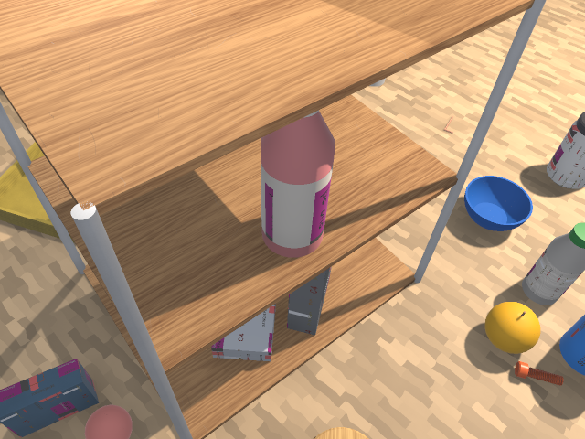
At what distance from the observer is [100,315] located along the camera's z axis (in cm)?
64.1

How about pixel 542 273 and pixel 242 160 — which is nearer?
pixel 242 160

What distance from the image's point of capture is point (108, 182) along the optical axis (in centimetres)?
24.0

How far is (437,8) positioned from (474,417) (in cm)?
45.5

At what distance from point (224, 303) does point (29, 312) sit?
0.358 metres

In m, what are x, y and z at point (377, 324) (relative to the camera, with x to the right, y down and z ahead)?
(0.112, 0.138, 0.648)

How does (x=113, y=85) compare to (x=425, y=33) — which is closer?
(x=113, y=85)

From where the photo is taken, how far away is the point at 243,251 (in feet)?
1.510

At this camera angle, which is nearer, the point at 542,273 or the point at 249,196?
the point at 249,196

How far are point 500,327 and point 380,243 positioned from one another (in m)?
0.199

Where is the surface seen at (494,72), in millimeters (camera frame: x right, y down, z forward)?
(419, -305, 1023)

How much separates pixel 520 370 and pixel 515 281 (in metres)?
0.145

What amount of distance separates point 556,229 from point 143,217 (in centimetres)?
62.1

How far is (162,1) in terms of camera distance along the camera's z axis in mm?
352

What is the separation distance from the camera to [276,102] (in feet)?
0.932

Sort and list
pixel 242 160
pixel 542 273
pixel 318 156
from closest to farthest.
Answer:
pixel 318 156 < pixel 242 160 < pixel 542 273

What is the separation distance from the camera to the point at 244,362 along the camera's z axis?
600 mm

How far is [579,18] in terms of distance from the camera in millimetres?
1178

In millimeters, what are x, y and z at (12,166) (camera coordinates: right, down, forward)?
(-433, -81, 761)

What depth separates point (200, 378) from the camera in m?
0.586

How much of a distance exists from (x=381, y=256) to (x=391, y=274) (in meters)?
0.033

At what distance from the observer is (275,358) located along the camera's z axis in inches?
23.82

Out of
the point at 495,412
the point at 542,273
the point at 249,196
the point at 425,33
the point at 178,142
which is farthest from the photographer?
the point at 542,273
